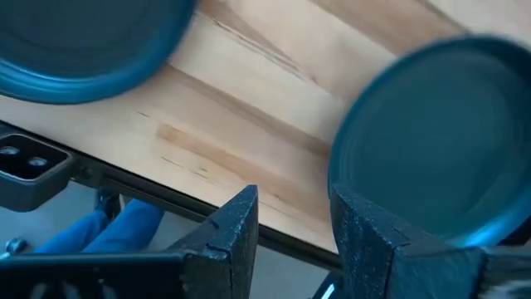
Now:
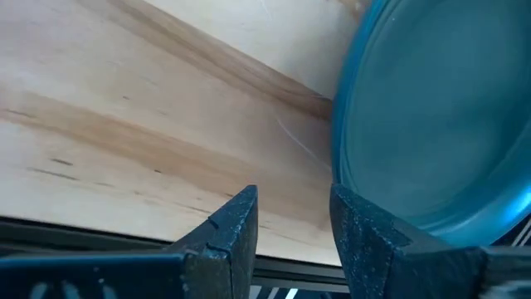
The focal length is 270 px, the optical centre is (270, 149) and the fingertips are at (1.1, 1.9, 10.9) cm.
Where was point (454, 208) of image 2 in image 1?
[442, 230]
